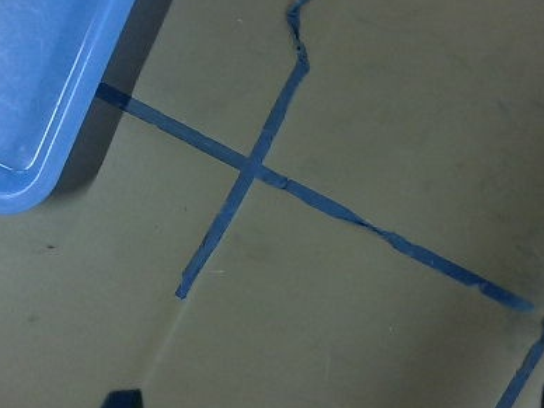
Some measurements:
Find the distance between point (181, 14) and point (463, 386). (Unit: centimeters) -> Approx. 32.1 cm.
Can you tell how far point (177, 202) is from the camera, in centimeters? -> Approx. 43.8 cm.
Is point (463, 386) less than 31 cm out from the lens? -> No.
